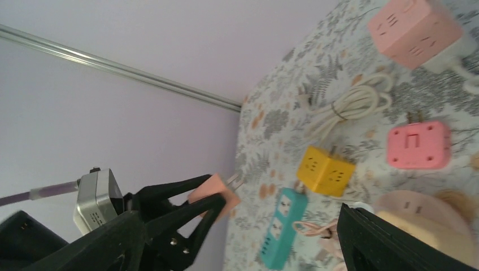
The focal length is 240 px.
Turn this picture upside down. Is the plug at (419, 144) then on the right or left of the yellow cube adapter?
Answer: Left.
Does moving the yellow cube adapter to the image centre require increasing its x-coordinate?
Answer: No.
Should a person facing the camera turn left to look at the plug?
Answer: Yes.
